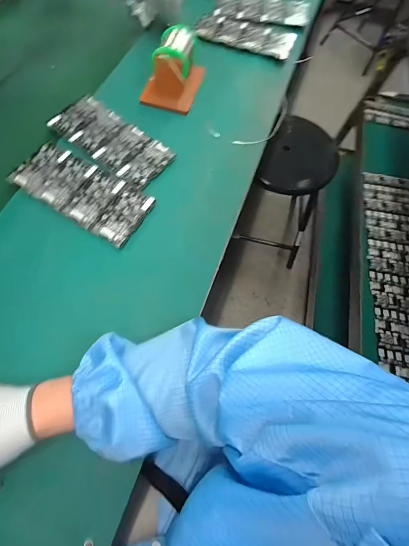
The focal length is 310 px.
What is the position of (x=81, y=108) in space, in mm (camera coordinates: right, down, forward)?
(-233, -311, 520)

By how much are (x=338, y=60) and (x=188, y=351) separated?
2074mm

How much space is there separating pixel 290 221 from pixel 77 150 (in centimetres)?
101.2

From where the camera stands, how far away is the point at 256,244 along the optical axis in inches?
48.33

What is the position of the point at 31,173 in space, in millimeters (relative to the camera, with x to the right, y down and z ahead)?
(-283, -164, 454)

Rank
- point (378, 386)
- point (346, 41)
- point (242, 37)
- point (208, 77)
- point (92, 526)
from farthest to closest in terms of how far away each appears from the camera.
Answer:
point (346, 41)
point (242, 37)
point (208, 77)
point (92, 526)
point (378, 386)

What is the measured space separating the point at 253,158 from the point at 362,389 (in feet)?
1.350

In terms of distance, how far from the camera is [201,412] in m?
0.341

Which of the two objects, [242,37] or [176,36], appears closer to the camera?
[176,36]

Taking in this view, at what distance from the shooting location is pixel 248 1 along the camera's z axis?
2.404 ft

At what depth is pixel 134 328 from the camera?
1.696 ft

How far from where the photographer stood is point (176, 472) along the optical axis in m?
0.491

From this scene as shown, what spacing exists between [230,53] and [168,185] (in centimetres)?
36.1

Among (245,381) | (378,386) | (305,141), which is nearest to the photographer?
(378,386)

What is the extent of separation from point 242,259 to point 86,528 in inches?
37.95

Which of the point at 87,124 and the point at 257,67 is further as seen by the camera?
the point at 257,67

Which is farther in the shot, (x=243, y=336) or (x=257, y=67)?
(x=257, y=67)

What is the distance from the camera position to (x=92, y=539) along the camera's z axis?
0.339 m

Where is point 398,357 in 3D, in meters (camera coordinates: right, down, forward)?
(0.424, 0.176, 0.793)

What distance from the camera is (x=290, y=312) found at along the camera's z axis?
1235mm

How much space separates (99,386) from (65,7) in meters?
0.912

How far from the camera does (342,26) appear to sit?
1794 millimetres

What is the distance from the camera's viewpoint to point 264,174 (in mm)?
944
